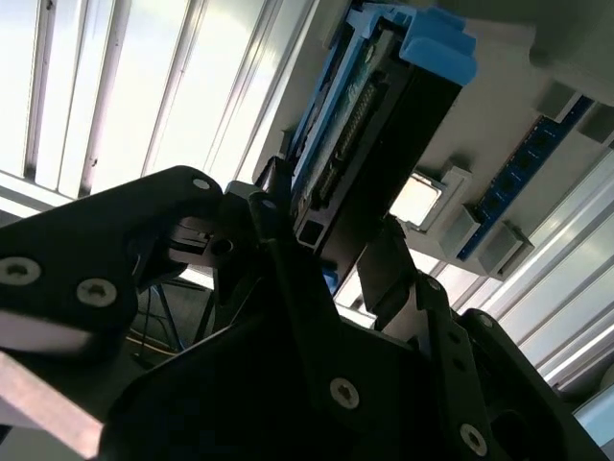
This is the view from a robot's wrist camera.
Give the depth of the surface at (373, 202) relative to the camera. Report lengths in millimetres. 104 mm
Could you check if the disk seen at (379, 125) is closer to the camera than 140 mm? yes
If I'm looking through this camera, how far away is the surface at (493, 72), in millimetres? 226 mm
Measure the disk seen at (379, 125) to the surface at (324, 407), straight line. Report lengths in millimetres. 64 mm
